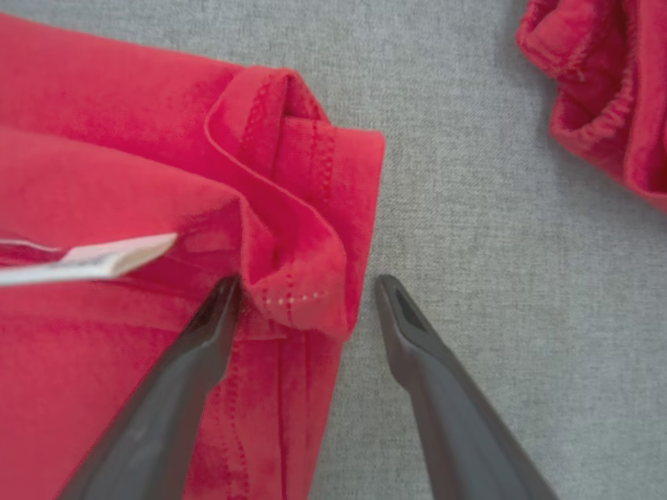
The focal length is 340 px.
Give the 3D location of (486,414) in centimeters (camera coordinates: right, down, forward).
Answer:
(2.8, 3.1, 6.5)

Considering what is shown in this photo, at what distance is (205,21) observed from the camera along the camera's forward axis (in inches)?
4.16

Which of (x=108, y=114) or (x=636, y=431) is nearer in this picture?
(x=108, y=114)

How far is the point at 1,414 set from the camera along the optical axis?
0.283 feet

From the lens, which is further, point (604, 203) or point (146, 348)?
point (604, 203)

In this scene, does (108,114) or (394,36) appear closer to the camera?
(108,114)

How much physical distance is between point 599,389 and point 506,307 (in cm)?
4.2

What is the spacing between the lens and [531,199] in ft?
0.37

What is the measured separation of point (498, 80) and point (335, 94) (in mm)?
57

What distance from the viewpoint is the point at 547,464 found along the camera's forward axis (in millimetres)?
108

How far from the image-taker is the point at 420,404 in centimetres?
7.5

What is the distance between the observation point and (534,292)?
111 mm

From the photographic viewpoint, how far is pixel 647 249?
0.12 m

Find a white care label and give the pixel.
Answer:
(76, 264)

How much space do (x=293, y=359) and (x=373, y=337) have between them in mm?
25

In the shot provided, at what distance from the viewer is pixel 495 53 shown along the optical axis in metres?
0.12

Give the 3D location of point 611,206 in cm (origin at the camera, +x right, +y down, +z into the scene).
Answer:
(9.4, -1.5, 11.7)

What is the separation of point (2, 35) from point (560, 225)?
0.565ft
